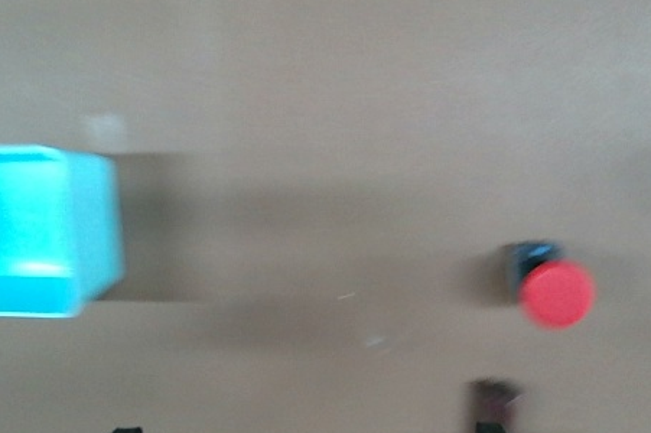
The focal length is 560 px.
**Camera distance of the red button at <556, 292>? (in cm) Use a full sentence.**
The red button at <556, 292> is at a depth of 31.4 cm.

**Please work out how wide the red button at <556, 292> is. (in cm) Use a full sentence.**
A gripper closing on the red button at <556, 292> needs an opening of about 4.0 cm.

